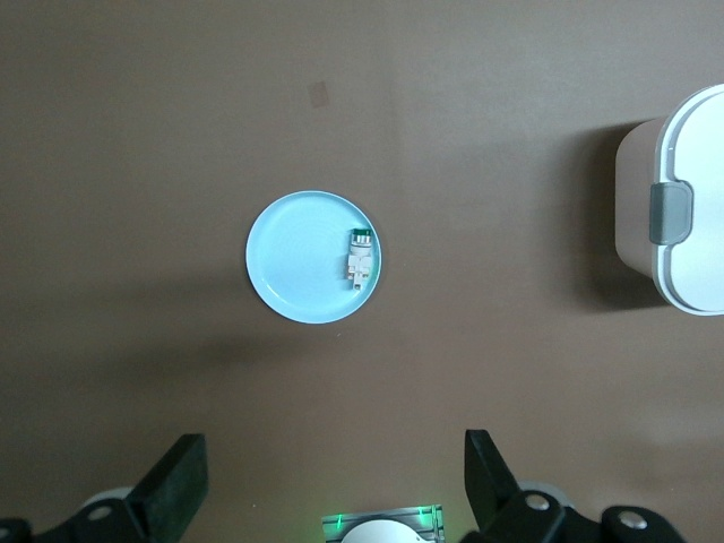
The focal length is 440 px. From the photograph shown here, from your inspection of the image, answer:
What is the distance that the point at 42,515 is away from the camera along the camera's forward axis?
0.716 m

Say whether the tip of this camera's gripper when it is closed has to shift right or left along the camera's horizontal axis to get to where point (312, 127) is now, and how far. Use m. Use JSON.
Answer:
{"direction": "left", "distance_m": 0.059}

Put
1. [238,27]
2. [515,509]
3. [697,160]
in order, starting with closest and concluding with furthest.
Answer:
1. [515,509]
2. [697,160]
3. [238,27]

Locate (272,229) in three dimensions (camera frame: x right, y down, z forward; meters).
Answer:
(-0.129, -0.064, 0.604)

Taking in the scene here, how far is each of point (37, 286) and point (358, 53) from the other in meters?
0.556

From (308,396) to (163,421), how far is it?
23.1 centimetres

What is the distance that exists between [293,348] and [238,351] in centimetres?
8.3

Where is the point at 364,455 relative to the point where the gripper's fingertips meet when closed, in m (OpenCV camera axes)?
(0.009, 0.220, 0.523)

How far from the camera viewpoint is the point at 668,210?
1.459 ft

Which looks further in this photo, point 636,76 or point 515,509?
point 636,76

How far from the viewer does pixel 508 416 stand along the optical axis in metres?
0.670

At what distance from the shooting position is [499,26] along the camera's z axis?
547 mm

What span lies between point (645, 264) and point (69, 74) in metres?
0.751

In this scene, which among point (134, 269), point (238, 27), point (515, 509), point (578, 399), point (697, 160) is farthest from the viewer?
point (578, 399)

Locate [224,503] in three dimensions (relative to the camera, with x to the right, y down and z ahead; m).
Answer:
(-0.230, 0.372, 0.710)

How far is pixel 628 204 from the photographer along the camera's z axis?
53.6cm

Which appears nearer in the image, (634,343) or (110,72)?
(110,72)

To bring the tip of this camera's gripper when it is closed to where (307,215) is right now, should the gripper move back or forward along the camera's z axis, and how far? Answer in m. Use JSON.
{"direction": "forward", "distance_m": 0.436}

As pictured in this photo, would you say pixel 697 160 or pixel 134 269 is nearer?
pixel 697 160

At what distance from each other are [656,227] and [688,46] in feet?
0.911

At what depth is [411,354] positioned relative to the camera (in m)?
0.648

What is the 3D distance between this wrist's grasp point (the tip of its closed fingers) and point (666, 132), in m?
0.464

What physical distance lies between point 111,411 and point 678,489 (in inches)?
35.54

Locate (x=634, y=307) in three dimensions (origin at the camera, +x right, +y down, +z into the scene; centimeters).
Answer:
(38.7, 4.5, 62.8)

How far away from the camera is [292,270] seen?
617 mm

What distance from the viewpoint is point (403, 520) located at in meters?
0.715

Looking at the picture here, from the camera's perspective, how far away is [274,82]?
56.3cm
